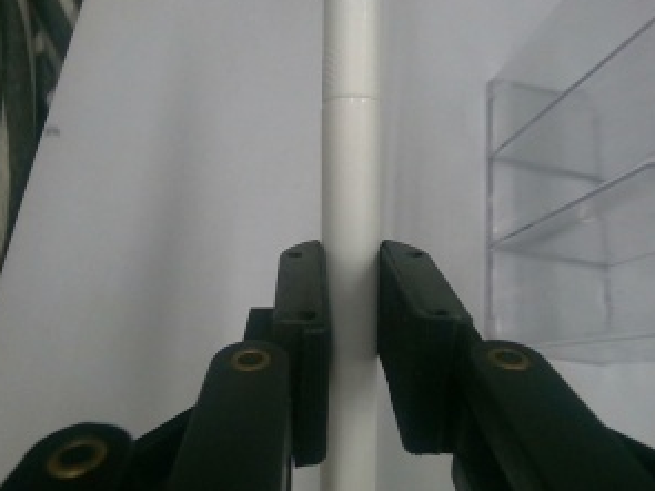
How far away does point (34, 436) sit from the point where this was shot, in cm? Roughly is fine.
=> 15cm, roughly.
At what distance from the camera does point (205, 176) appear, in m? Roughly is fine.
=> 0.18m.
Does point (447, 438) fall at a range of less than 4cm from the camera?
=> No.
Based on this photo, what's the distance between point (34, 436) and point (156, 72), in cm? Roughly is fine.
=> Best guess: 14cm.
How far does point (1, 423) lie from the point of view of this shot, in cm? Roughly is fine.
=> Looks like 15cm.
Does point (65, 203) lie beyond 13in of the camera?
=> No.
